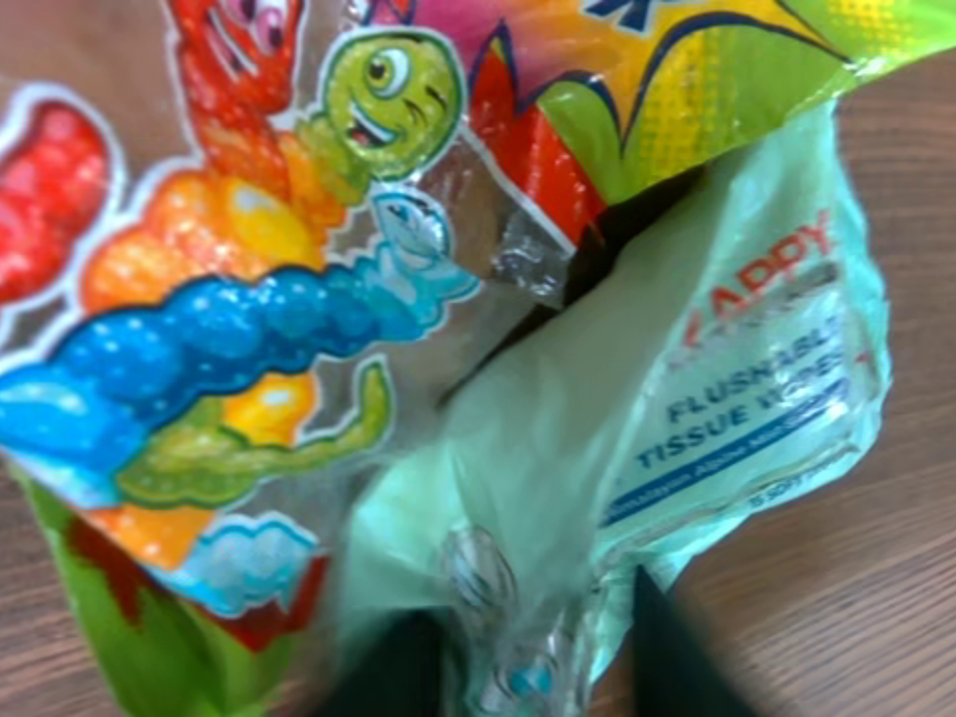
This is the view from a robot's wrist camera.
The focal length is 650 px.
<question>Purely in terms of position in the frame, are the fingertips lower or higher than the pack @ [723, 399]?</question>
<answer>The fingertips are lower in the frame.</answer>
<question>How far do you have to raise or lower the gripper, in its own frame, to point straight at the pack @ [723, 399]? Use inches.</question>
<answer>Go 1.1 inches up.</answer>
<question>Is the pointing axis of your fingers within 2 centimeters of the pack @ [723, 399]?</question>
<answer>nope</answer>
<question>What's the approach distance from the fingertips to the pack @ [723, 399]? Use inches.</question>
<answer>Around 0.3 inches forward.</answer>
